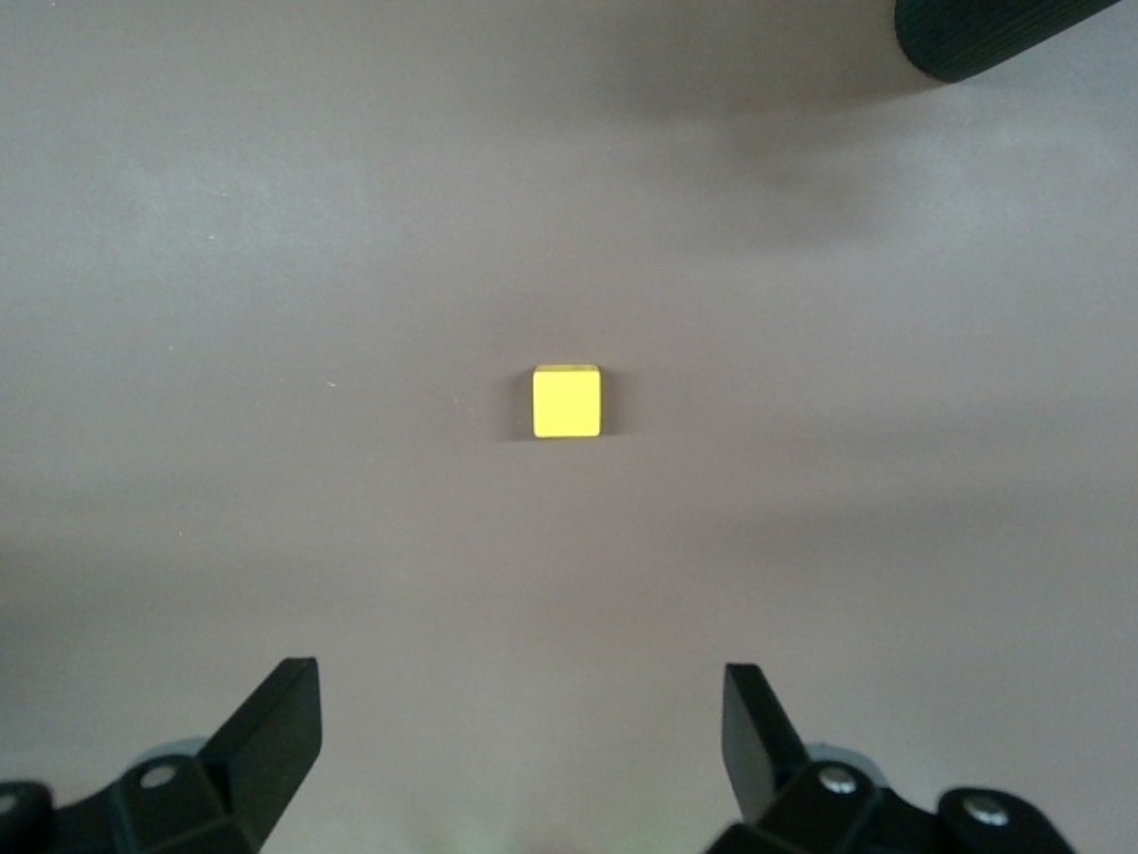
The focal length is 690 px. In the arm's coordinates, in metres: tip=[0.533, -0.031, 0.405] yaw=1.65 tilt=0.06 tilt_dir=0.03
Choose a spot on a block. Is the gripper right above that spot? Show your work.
Block: at (569, 401)
Spot straight below the gripper: (555, 425)
Gap right in the picture ≈ 0.010 m
Gap up in the picture ≈ 0.018 m
Picture right, in the arm's axes = (cos(yaw), sin(yaw)) = (cos(1.65), sin(1.65)) = (-0.079, 0.997)
Picture up, in the arm's axes = (-sin(yaw), cos(yaw)) = (-0.997, -0.079)
Move = gap right × picture right + gap up × picture up = 0.010 × (-0.079, 0.997) + 0.018 × (-0.997, -0.079) = (-0.019, 0.009) m
New position = tip + move = (0.533, -0.031) + (-0.019, 0.009) = (0.514, -0.022) m
Distance to move = √((-0.019)² + 0.009²) = 0.021 m
Lined up (within 0.02 m)? 0.021 ≥ 0.02, so no
